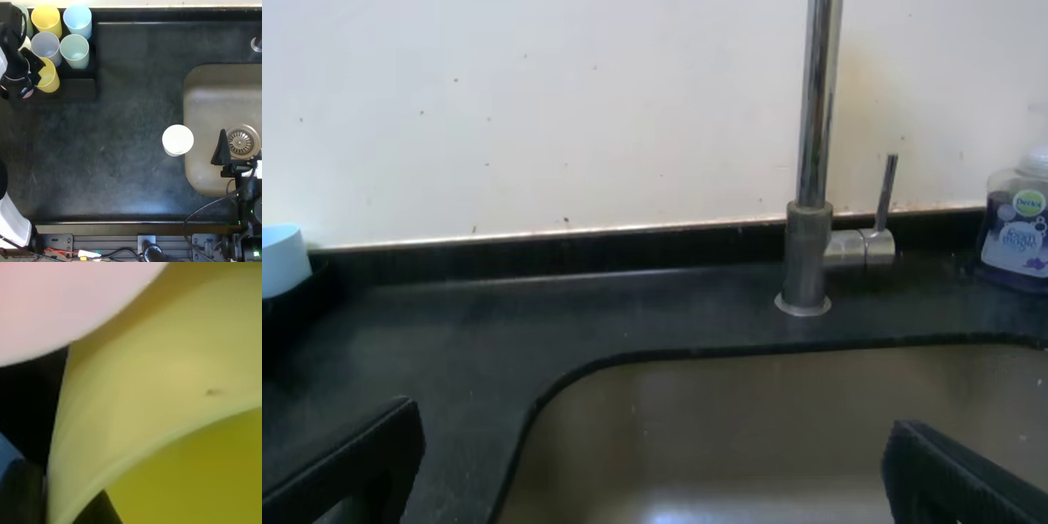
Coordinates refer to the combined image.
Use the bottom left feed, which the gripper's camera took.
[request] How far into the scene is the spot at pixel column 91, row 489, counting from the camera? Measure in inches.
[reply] 3.1 inches
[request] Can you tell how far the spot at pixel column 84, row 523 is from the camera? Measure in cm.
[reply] 7.9 centimetres
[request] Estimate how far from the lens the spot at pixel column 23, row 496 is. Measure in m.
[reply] 0.086 metres
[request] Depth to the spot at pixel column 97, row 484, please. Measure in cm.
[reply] 7.8 centimetres
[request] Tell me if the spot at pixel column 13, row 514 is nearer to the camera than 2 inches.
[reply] no
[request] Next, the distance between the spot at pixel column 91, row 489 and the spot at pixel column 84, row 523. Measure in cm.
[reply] 0.5 centimetres
